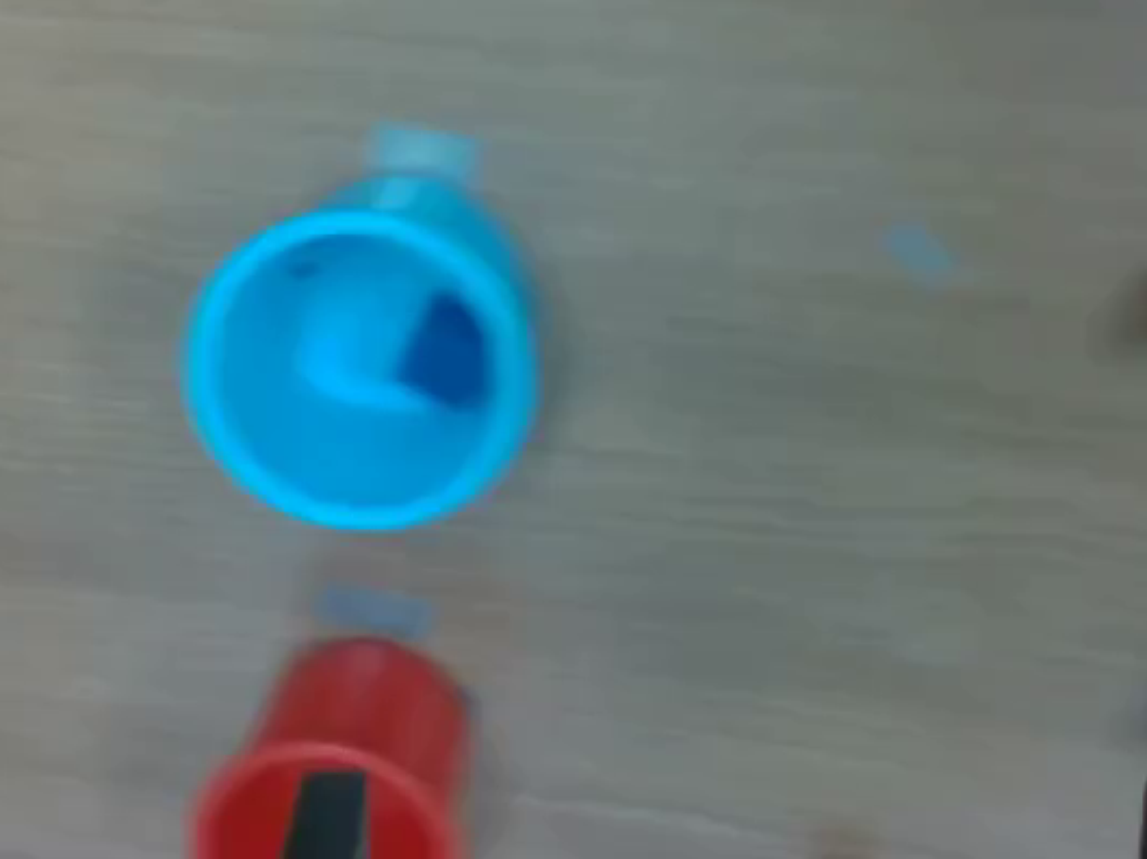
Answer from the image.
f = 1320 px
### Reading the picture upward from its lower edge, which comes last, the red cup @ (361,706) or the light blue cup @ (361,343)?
the light blue cup

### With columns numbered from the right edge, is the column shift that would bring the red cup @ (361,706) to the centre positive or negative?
negative

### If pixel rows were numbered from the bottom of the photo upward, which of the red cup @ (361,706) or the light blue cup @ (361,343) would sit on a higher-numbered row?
the light blue cup

